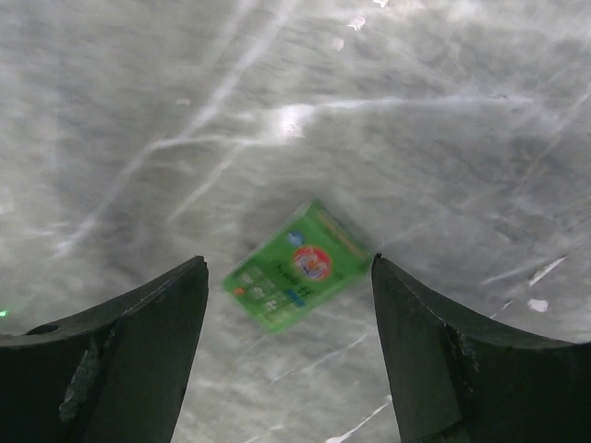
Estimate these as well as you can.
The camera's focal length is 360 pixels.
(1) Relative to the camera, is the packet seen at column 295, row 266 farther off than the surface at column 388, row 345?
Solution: Yep
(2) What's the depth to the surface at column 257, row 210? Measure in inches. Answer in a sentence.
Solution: In this image, the depth of the surface at column 257, row 210 is roughly 6 in.
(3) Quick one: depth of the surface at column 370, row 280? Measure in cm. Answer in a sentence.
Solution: The distance from the camera to the surface at column 370, row 280 is 16 cm.
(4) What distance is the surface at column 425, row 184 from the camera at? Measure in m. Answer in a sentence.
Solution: The surface at column 425, row 184 lies at roughly 0.14 m from the camera.
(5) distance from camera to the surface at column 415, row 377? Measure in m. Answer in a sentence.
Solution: Along the camera's viewing axis, the surface at column 415, row 377 is 0.09 m out.
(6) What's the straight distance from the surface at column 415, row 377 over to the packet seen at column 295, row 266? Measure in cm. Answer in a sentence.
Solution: Between the surface at column 415, row 377 and the packet seen at column 295, row 266, the distance is 7 cm.
